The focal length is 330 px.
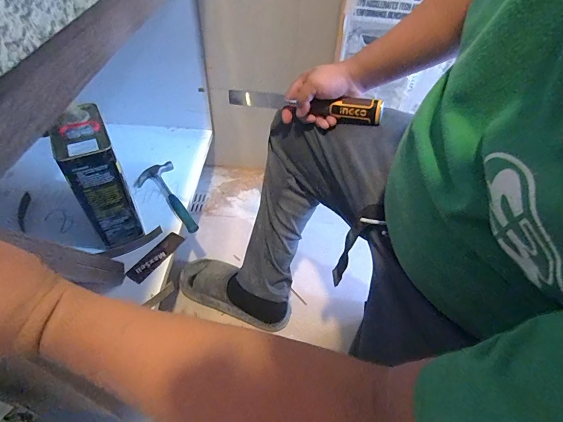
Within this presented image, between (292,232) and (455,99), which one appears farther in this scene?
(292,232)

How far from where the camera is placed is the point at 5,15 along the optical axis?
223mm

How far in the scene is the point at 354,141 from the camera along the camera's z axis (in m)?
0.531

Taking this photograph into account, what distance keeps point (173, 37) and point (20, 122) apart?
2.151 ft

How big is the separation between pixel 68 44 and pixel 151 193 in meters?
0.534

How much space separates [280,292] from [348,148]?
1.183 ft

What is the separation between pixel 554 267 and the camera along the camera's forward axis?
165 mm

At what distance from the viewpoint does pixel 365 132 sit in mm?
532

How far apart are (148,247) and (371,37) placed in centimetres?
66.2

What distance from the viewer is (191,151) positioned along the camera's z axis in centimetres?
95.8

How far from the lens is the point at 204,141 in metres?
0.996

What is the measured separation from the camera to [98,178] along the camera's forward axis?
0.583 meters

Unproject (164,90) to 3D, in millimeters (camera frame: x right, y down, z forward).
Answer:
(-332, -342, 929)

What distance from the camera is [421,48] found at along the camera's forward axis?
0.461 m

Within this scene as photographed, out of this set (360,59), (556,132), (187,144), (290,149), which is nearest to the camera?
(556,132)

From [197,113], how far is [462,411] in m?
0.981

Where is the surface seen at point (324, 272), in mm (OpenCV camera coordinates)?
(116, 165, 883)

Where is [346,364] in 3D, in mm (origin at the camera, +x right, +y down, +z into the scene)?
(43, 102, 219)

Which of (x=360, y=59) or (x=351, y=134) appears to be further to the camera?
(x=351, y=134)

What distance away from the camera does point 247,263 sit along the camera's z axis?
76.1cm

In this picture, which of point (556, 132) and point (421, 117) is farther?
point (421, 117)

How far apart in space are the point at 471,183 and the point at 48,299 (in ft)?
0.980

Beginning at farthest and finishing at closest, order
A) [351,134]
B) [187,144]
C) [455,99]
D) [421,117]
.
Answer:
[187,144] → [351,134] → [421,117] → [455,99]
